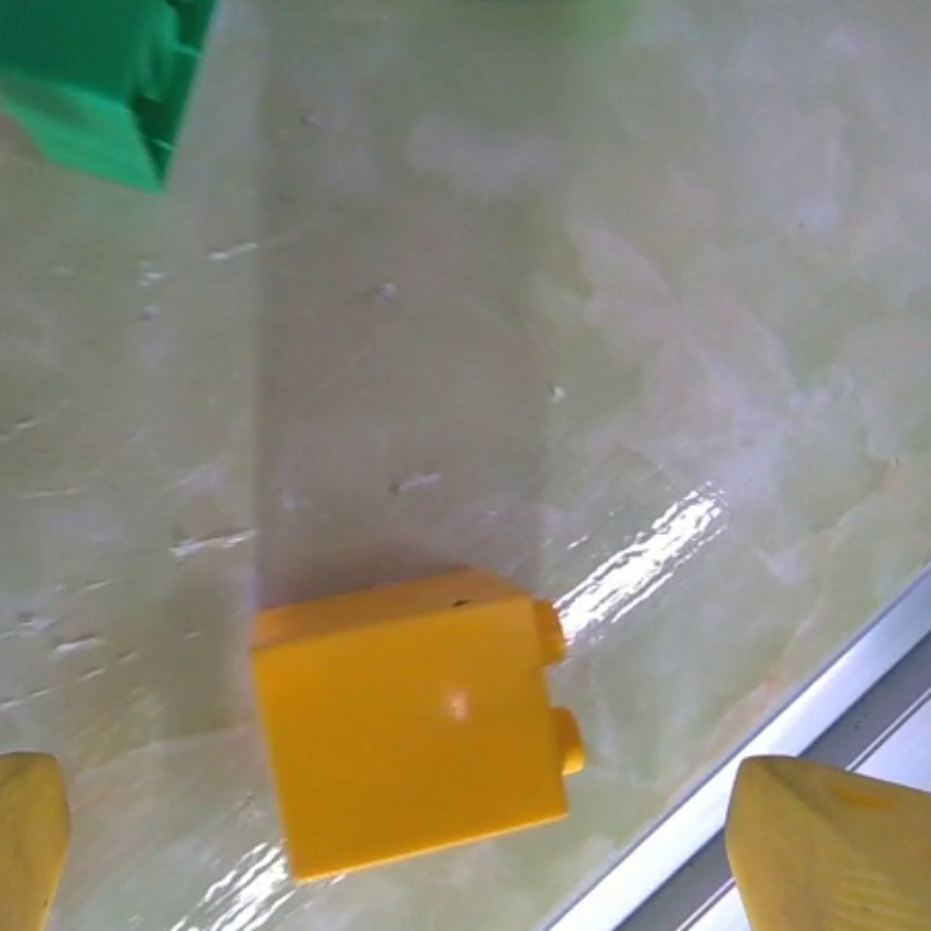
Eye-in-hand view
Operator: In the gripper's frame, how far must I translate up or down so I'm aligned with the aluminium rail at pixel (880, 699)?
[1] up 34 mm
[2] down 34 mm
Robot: 2
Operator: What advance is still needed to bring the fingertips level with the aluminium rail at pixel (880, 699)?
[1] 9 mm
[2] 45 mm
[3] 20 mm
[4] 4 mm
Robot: 2
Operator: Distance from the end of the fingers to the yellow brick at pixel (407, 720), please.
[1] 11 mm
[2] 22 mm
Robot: 1
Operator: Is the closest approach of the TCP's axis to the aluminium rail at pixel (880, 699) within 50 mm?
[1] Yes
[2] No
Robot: 2
